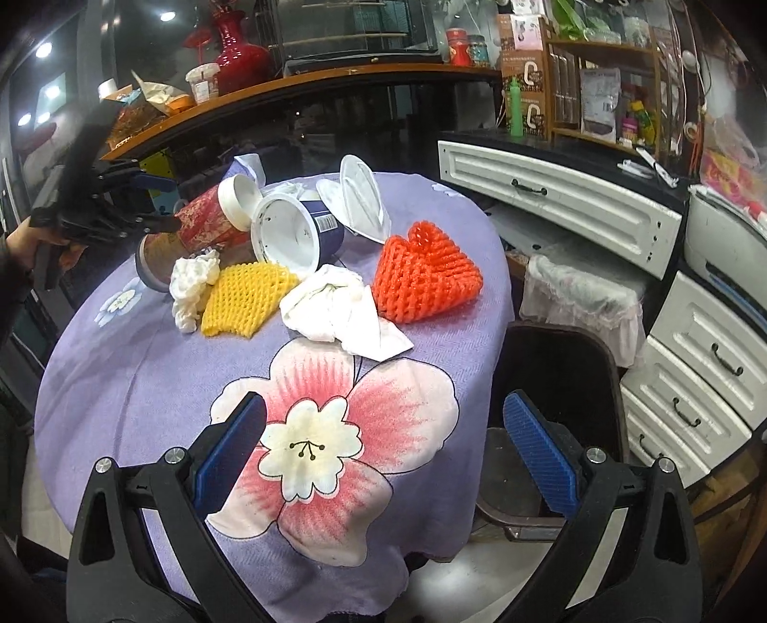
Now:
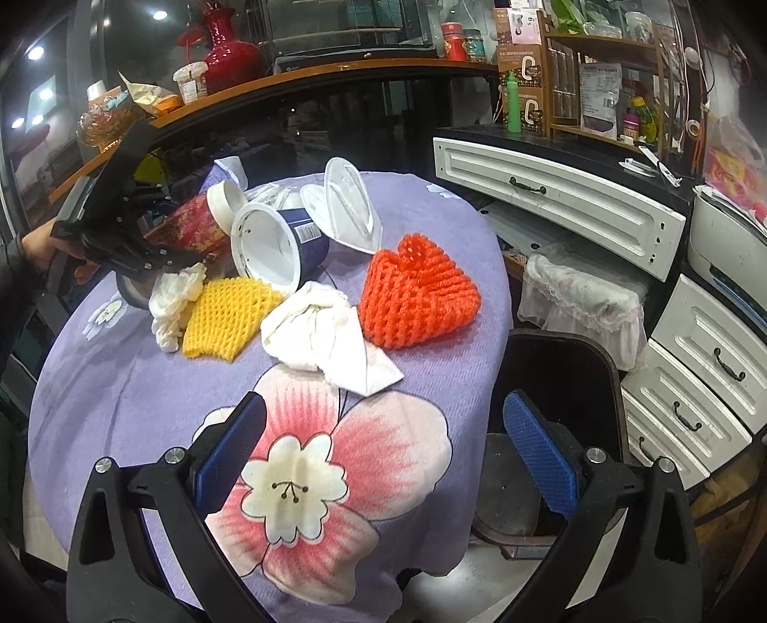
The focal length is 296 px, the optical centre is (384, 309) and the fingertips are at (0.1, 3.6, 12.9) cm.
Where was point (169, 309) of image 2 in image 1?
[189, 292]
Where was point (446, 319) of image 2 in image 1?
[452, 293]
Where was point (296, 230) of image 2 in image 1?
[316, 219]
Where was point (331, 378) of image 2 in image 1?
[347, 347]
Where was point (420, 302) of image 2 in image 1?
[428, 277]
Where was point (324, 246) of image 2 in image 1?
[339, 236]
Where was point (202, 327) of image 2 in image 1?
[221, 307]
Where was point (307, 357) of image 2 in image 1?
[325, 329]
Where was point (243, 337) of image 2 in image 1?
[262, 315]
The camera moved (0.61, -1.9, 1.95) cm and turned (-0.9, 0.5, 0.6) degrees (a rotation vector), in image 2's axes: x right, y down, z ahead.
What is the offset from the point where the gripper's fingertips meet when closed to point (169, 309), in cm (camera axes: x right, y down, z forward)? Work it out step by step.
Same point in image 1: (189, 292)
Lens distortion: too large to triangulate
Depth: about 20.5 cm
Right of the camera: about -18.5 cm
Down from the camera: about 0.0 cm
Offset = (right, down, depth) - fingertips = (-18.5, 0.0, 20.5) - (0.1, 3.6, 12.9) = (-18.6, -3.6, 7.6) cm
Between the fingers? no
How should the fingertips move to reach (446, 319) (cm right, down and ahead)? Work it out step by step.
Same point in image 1: (452, 293)
Lens distortion: small
Corrected for the turn = (452, 293) rotated by (0.9, -0.5, -0.6) degrees = (449, 288)
Shift in y = 288 - 319 = -31 px
Pixels from centre = 288 - 309 = -21 px
Depth = (focal length * move down - pixels from centre * move ahead) / shift = (296 * (-1.9) - (-21) * 1.95) / (-31) = (-562.4 - (-40.95)) / (-31) = -521.45 / (-31) = 16.8 cm
Right of the camera = (x - centre x) * depth / focal length = (446 - 384) * 16.8 / 296 = 3.5 cm
Down from the camera = (y - centre y) * depth / focal length = (319 - 309) * 16.8 / 296 = 0.6 cm
Offset = (right, down, depth) - fingertips = (3.5, 0.6, 16.8) - (0.1, 3.6, 12.9) = (3.4, -3.0, 3.9) cm
Between the fingers? no
